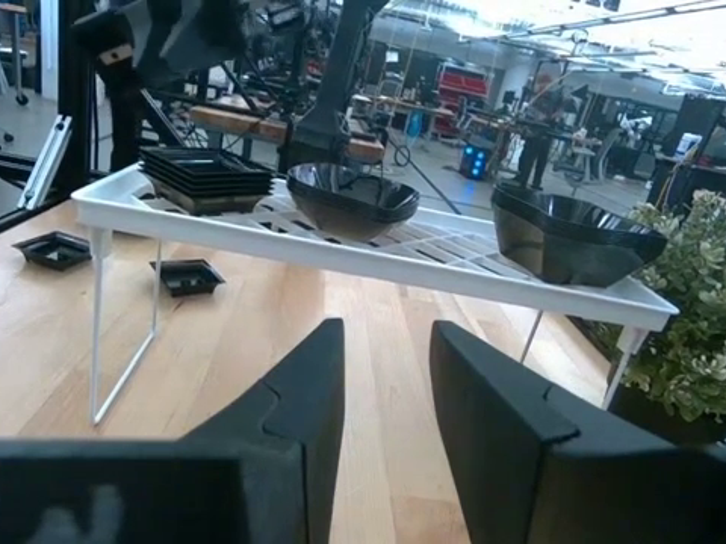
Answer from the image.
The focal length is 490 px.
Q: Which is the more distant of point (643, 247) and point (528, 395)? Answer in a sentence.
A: In this photo, of point (643, 247) and point (528, 395), the more distant one is point (643, 247).
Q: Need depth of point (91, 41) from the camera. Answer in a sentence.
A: The camera sees point (91, 41) at a depth of 37.5 centimetres.
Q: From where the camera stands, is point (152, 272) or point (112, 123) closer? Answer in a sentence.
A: Out of point (152, 272) and point (112, 123), closest to the camera is point (152, 272).
